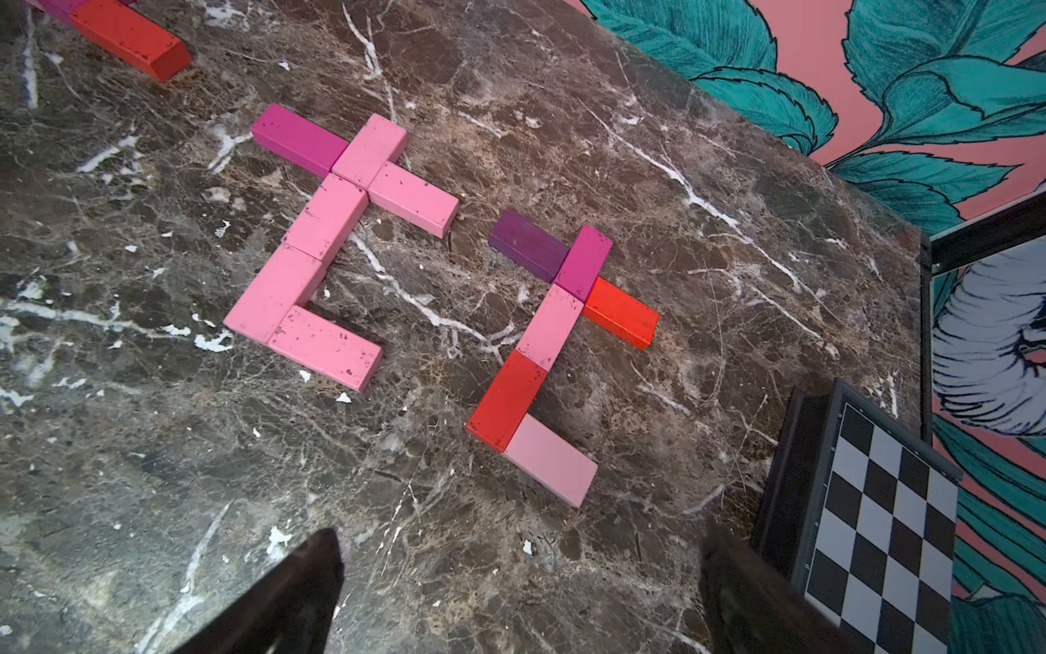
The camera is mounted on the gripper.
What is the real-world size of the red foot block near (503, 407) at its longest? Approx. 59 millimeters
How wide is the magenta block near (292, 137), so I know how far to open the claw? Approx. 31 millimeters
Tell me how wide the pale pink block near (546, 457) is. Approx. 30 millimeters
